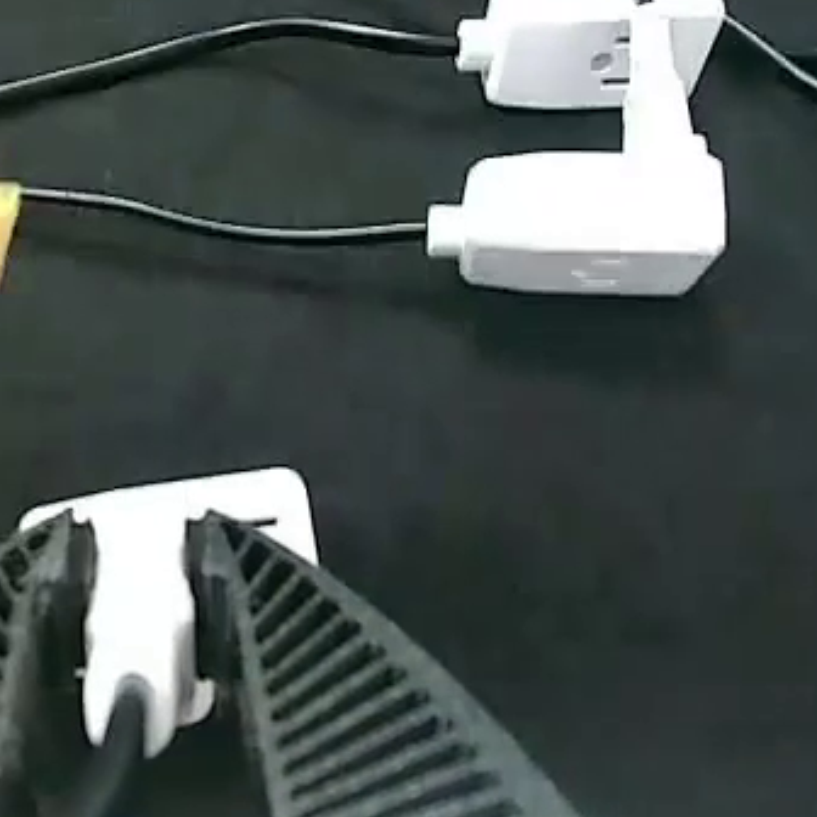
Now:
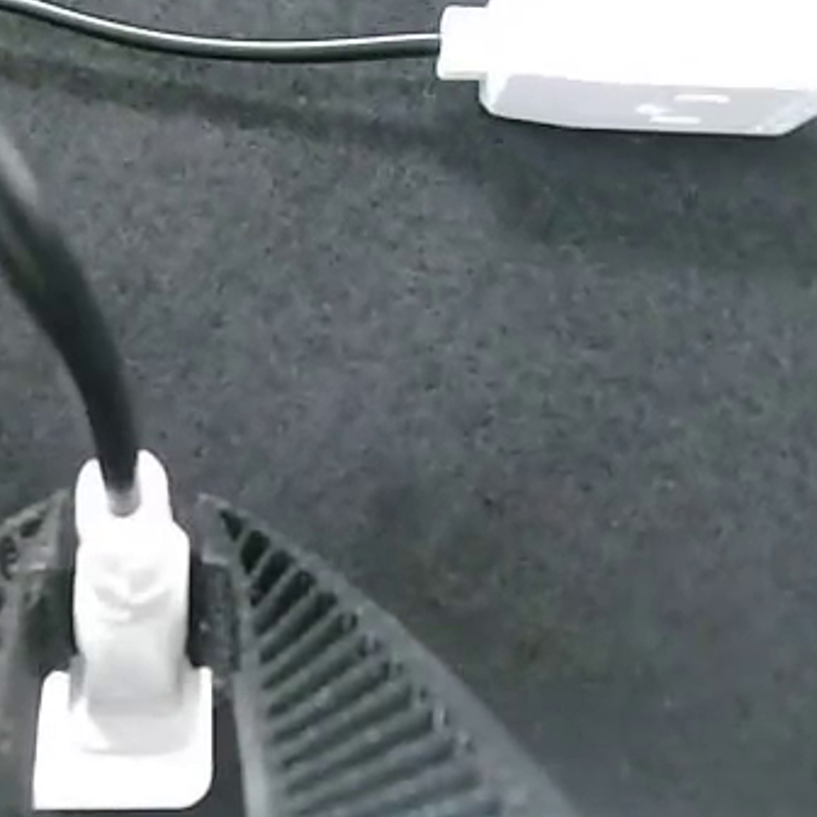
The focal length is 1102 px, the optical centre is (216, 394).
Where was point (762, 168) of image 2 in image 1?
[666, 318]
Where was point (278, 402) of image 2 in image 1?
[319, 471]
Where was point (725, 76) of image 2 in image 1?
[625, 243]
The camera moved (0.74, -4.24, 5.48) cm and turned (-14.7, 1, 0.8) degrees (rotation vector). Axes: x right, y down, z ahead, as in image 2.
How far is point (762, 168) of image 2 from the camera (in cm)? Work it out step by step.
Same point in image 1: (666, 318)
Lens distortion: small
With the camera's turn undone = (666, 318) rotated by (14.7, -1, -0.8) degrees = (664, 17)
Disparity in y = 17 - 168 = -151 px
Pixels from centre = 17 - 394 = -377 px
Depth = (focal length * move down - pixels from centre * move ahead) / disparity = (1102 * (-4.24) - (-377) * 5.48) / (-151) = (-4672.48 - (-2065.96)) / (-151) = -2606.52 / (-151) = 17.3 cm
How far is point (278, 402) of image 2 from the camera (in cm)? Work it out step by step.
Same point in image 1: (319, 471)
Lens distortion: small
With the camera's turn undone = (319, 471) rotated by (14.7, -1, -0.8) degrees = (300, 184)
Disparity in y = 184 - 402 = -218 px
Pixels from centre = 184 - 394 = -210 px
Depth = (focal length * move down - pixels from centre * move ahead) / disparity = (1102 * (-4.24) - (-210) * 5.48) / (-218) = (-4672.48 - (-1150.8)) / (-218) = -3521.68 / (-218) = 16.2 cm
